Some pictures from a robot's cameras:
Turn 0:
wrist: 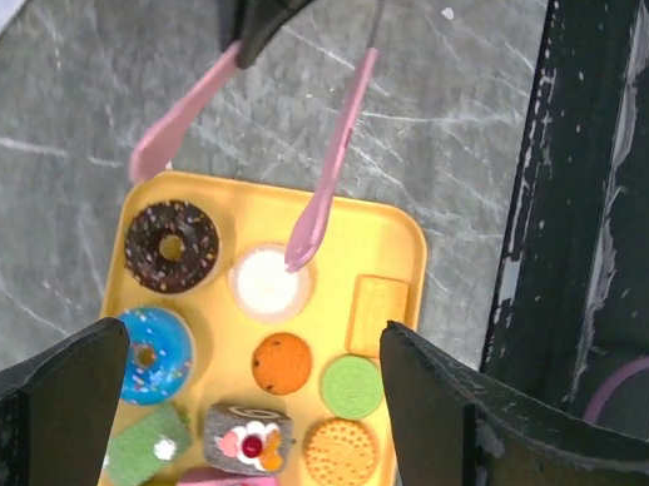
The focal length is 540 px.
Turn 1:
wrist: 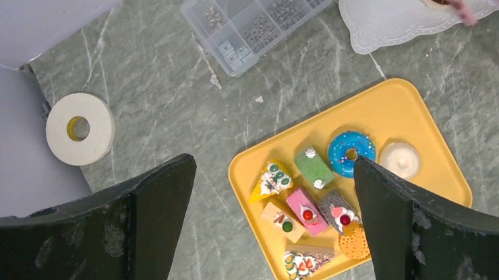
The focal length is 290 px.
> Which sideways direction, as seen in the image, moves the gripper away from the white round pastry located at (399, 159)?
Left.
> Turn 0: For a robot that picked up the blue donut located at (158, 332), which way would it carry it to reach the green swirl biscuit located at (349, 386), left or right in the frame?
Right.
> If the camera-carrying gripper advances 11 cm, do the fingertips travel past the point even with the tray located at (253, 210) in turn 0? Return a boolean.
False
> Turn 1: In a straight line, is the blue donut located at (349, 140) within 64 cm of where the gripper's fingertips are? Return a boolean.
True
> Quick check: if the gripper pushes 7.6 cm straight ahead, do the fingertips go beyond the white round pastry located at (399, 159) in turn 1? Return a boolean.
False
